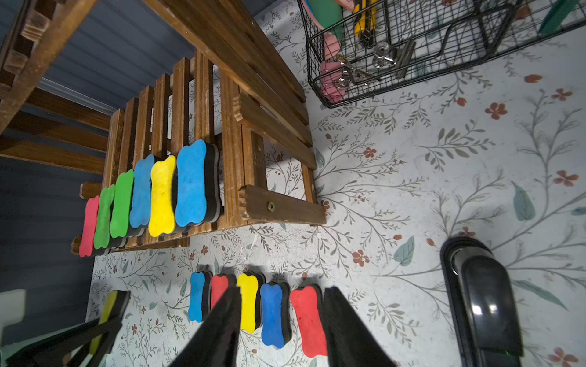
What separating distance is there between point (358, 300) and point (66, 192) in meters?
0.820

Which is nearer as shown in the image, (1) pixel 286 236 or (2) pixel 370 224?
(2) pixel 370 224

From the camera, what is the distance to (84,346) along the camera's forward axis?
0.848ft

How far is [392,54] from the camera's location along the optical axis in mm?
278

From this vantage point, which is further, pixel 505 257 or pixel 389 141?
pixel 389 141

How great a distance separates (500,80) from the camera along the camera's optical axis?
22.6 centimetres

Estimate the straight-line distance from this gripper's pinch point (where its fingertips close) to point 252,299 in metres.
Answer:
0.240

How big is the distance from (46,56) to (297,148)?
21.7 cm

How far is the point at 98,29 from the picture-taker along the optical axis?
1.521 feet

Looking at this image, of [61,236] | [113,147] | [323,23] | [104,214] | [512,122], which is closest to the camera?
[512,122]

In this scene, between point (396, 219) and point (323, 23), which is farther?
point (323, 23)

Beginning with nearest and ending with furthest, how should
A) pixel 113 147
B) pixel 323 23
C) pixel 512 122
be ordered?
pixel 512 122 → pixel 323 23 → pixel 113 147

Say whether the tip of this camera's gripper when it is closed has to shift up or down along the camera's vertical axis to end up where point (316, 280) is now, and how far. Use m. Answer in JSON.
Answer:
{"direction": "down", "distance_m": 0.078}

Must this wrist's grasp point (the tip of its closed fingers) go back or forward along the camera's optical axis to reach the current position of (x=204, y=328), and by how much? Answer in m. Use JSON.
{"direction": "back", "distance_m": 0.026}

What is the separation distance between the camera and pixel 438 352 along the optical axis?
0.208 metres

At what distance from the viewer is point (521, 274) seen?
0.628 ft

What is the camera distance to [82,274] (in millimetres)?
605

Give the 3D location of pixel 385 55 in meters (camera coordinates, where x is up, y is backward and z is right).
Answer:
(0.155, -0.275, 0.136)

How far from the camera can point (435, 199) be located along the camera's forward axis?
23.4 cm

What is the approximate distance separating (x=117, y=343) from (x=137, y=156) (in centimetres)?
46.9

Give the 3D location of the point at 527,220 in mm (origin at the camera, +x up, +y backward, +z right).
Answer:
(-36, -196, 234)

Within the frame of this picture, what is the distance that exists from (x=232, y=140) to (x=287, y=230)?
173 millimetres

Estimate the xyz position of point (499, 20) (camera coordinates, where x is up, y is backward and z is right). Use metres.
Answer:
(0.169, -0.234, 0.246)

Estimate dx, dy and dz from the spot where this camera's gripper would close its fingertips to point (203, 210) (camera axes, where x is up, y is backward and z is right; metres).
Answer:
(0.027, -0.077, -0.068)

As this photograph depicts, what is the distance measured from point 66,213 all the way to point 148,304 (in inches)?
15.89

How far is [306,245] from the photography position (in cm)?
29.9

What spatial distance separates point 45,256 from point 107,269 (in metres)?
0.160
